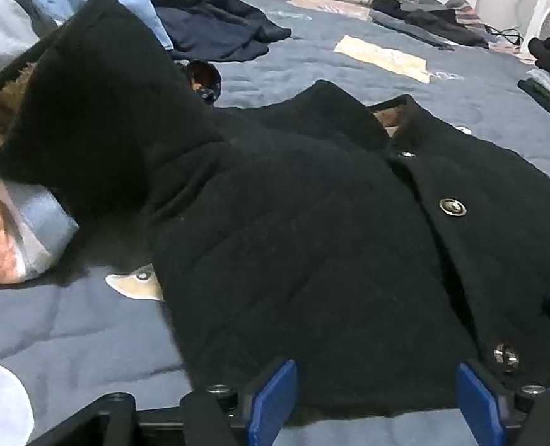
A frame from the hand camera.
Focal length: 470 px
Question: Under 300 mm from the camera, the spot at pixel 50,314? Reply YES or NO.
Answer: YES

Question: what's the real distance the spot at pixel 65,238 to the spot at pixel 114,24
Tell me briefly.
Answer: 118 mm or so.

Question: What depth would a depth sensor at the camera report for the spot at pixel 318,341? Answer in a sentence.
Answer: The spot at pixel 318,341 sits about 228 mm away.

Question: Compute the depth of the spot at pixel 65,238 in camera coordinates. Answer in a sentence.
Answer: The depth is 251 mm.

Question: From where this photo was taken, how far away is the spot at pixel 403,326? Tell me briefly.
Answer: 249 mm, roughly.

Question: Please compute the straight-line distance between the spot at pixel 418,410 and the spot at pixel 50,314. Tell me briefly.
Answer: About 207 mm.

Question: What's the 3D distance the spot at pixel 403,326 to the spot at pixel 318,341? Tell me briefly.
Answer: Around 54 mm, point to point.

